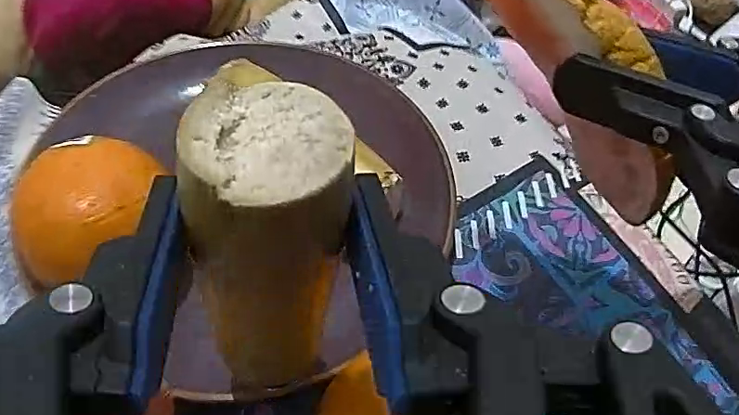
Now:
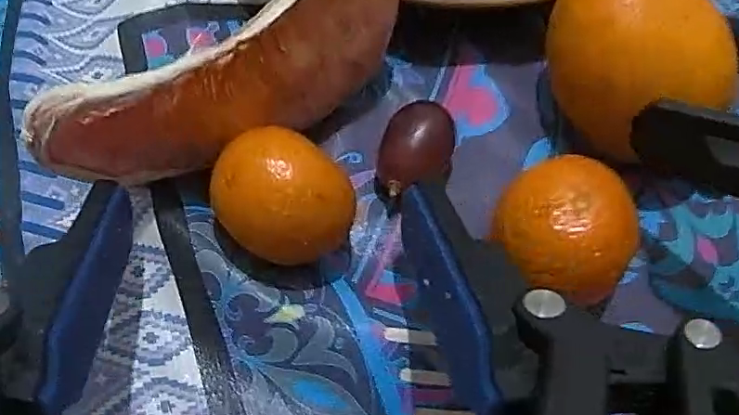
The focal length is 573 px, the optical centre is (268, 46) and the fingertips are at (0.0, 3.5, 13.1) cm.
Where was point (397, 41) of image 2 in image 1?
[197, 406]
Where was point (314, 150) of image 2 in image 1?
out of view
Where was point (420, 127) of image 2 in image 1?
out of view
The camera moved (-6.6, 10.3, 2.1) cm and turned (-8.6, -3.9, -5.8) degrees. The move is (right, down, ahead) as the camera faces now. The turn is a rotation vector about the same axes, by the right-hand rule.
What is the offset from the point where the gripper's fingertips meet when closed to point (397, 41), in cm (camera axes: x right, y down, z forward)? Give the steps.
In image 1: (197, 406)
Lens distortion: too large to triangulate
Estimated depth ≈ 17.9 cm
Right of the camera = (x - centre x) * depth / focal length = (397 - 268) * 17.9 / 573 = 4.0 cm
Down from the camera = (y - centre y) * depth / focal length = (41 - 46) * 17.9 / 573 = -0.2 cm
Offset = (right, down, depth) - fingertips = (4.0, -0.2, 17.9) - (0.0, 3.5, 13.1) = (4.0, -3.7, 4.8) cm
Is that point where the fingertips would close? no
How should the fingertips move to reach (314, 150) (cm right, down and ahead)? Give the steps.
In image 1: out of view, so can't triangulate
Estimated depth ≈ 12.5 cm
Right of the camera = (x - centre x) * depth / focal length = (314 - 268) * 12.5 / 573 = 1.0 cm
Down from the camera = (y - centre y) * depth / focal length = (150 - 46) * 12.5 / 573 = 2.3 cm
Offset = (right, down, depth) - fingertips = (1.0, 2.3, 12.5) - (0.0, 3.5, 13.1) = (1.0, -1.2, -0.6) cm
Is that point where the fingertips would close? maybe
